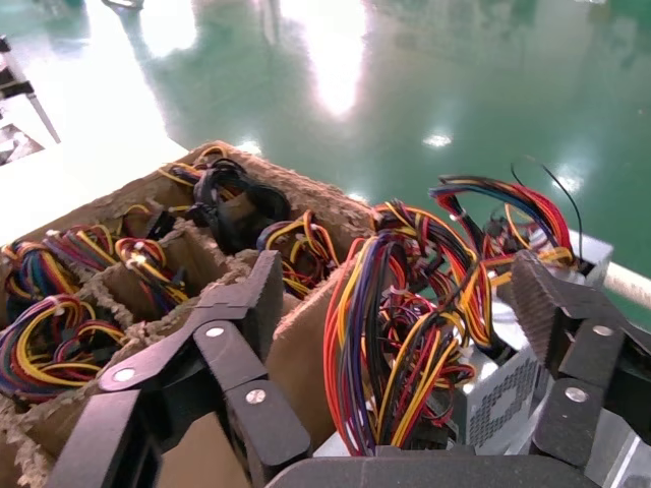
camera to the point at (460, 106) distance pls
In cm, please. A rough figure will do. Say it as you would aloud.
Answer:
Two hundred thirty-six centimetres
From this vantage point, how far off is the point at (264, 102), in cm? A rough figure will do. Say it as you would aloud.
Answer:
Two hundred sixty centimetres
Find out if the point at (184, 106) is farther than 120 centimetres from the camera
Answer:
Yep
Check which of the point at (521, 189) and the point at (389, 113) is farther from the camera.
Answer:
The point at (389, 113)
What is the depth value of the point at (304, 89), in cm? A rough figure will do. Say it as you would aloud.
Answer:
Two hundred sixty-six centimetres
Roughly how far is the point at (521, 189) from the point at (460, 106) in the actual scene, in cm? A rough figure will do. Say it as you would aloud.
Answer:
Two hundred twenty-two centimetres
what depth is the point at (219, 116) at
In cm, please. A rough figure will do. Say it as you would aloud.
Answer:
Two hundred fifty-one centimetres
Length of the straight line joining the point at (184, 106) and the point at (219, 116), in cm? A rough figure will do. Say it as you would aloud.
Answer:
Twenty-six centimetres
